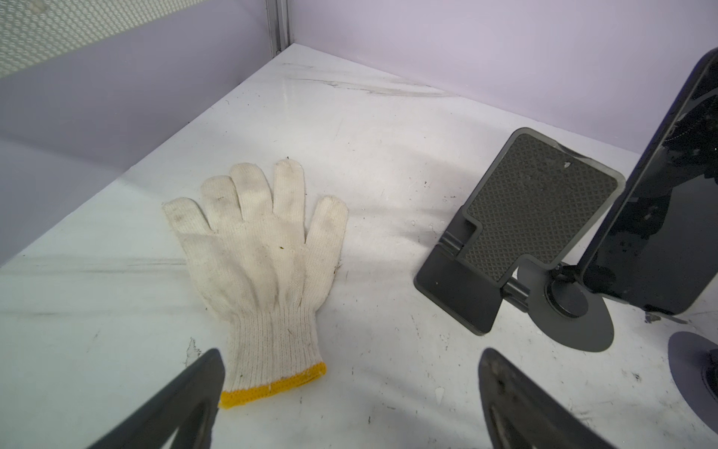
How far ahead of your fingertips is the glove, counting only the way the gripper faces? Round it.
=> 0.11 m
